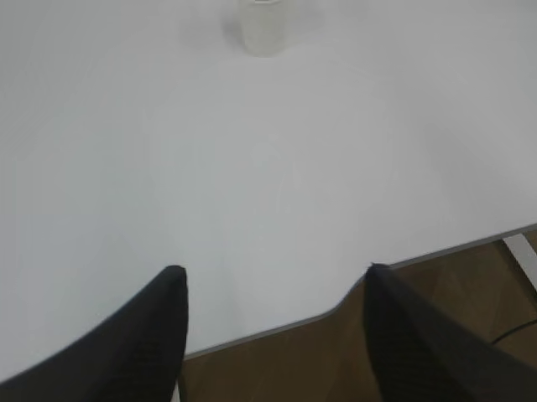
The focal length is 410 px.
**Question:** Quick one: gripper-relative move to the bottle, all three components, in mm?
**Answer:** left by 12 mm, then up by 84 mm, then forward by 395 mm

